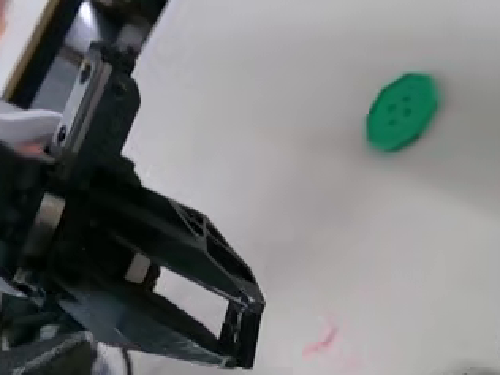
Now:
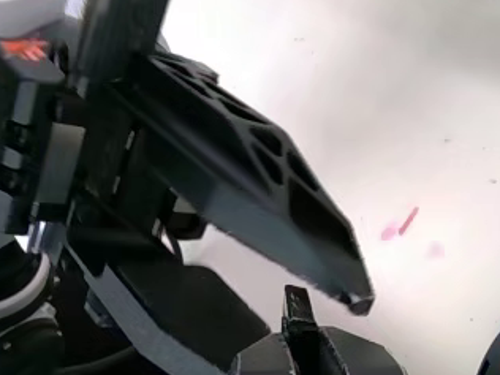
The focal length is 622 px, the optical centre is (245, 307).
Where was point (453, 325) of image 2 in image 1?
out of view
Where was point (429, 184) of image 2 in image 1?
[345, 306]
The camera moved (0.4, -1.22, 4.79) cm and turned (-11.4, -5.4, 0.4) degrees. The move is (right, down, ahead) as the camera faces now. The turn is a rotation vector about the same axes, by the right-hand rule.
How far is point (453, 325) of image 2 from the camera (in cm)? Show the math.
In image 1: out of view, so can't triangulate
Depth ≈ 24.3 cm
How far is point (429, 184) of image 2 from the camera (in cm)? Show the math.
In image 1: (345, 306)
Lens distortion: small
Without the rotation = (345, 306) rotated by (11.4, 5.4, -0.4) degrees = (409, 178)
Disparity in x = 409 - 429 = -20 px
Pixels from centre = 409 - 245 = 164 px
Depth = (focal length × move right - pixels from centre × move ahead) / disparity = (622 × 0.4 - 164 × 4.79) / (-20) = (248.8 - 785.56) / (-20) = -536.76 / (-20) = 26.8 cm
